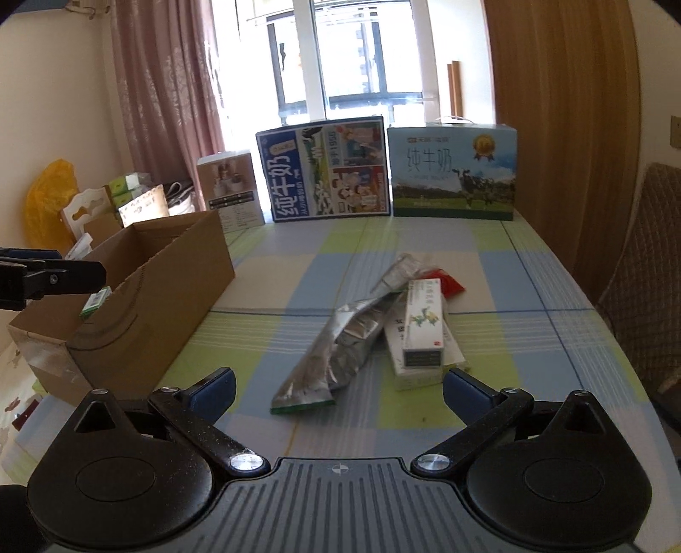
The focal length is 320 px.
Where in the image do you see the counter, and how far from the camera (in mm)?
[531, 298], 394 mm

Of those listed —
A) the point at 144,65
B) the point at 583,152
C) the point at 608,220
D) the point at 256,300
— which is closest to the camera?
the point at 256,300

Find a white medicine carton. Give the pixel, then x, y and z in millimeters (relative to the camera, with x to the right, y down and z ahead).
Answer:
(424, 325), at (82, 31, 306)

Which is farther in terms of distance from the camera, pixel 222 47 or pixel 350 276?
pixel 222 47

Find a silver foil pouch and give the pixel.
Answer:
[341,344]

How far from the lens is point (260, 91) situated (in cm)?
259.5

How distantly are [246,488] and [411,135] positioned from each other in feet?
2.149

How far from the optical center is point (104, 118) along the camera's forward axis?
1.438 meters

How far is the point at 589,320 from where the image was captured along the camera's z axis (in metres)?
0.335

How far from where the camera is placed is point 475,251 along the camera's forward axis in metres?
0.519

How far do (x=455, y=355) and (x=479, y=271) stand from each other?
0.221 meters

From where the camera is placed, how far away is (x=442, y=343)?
0.909ft

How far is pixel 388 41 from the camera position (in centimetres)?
231.7

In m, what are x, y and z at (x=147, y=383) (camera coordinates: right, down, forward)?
(-0.229, 0.106, 0.319)

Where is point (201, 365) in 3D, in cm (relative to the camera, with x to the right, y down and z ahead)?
(-17.3, 8.9, 36.5)

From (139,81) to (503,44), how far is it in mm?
1940

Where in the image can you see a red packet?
(447,283)

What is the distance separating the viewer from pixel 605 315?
0.716 meters

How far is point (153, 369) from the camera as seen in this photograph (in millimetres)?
331

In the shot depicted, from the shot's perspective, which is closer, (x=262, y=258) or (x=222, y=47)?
(x=262, y=258)

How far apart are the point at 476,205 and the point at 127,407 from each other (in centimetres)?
68.3
